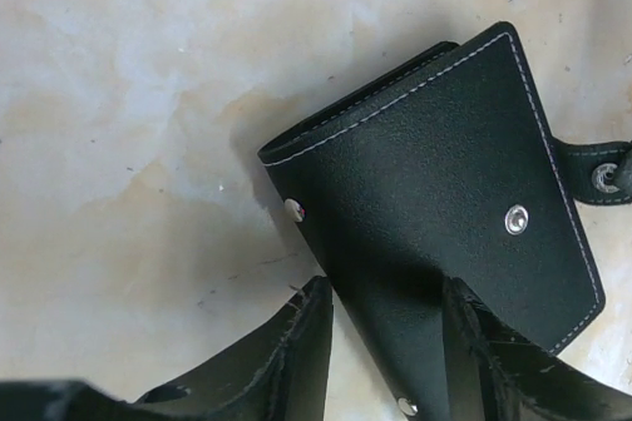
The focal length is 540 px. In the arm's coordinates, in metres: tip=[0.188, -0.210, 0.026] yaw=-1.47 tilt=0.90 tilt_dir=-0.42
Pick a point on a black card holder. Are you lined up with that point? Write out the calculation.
Black card holder: pixel (419, 182)
Going straight down, the gripper lands at: (386, 289)
Error right in the image ≈ 0.007 m
Error up in the image ≈ 0.030 m
Image right, in the arm's axes = (cos(yaw), sin(yaw)) = (cos(-1.47), sin(-1.47)) = (0.101, -0.995)
Image up, in the arm's axes = (-sin(yaw), cos(yaw)) = (0.995, 0.101)
Move = error right × image right + error up × image up = 0.007 × (0.101, -0.995) + 0.030 × (0.995, 0.101) = (0.031, -0.004) m
Goal = tip + move = (0.188, -0.210) + (0.031, -0.004) = (0.219, -0.214) m
Length of the move = √(0.031² + (-0.004)²) = 0.031 m
Lined up (within 0.02 m)? 0.031 ≥ 0.02, so no
